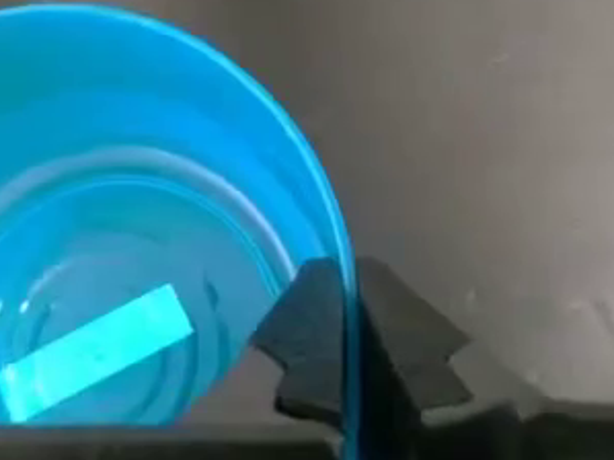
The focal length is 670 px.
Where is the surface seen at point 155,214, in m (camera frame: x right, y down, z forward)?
(-0.033, -0.003, 0.140)

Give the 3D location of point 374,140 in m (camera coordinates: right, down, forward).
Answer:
(0.017, -0.024, 0.175)

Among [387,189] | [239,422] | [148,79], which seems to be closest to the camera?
[239,422]

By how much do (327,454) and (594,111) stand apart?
0.153 metres

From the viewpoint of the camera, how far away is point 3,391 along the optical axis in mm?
138

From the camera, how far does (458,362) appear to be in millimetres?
73

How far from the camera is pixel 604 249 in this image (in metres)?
0.158

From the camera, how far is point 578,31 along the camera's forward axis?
0.172m

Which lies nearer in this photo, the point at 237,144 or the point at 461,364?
the point at 461,364

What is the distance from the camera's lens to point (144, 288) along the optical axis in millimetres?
139

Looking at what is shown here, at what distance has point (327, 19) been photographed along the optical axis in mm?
186

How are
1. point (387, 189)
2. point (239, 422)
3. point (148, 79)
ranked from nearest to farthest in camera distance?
point (239, 422)
point (148, 79)
point (387, 189)

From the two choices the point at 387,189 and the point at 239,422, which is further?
the point at 387,189

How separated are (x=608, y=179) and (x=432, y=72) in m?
0.050

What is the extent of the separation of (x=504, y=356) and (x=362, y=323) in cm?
8.3

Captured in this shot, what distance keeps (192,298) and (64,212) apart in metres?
0.034

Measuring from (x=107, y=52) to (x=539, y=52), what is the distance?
11.1 cm

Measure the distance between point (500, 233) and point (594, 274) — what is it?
0.022 meters

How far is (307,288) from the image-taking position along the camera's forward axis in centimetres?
9.3

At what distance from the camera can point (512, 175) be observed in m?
0.166

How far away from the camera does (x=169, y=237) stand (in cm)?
14.0

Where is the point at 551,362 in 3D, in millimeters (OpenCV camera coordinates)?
(54, 29, 154)

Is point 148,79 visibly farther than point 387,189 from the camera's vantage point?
No
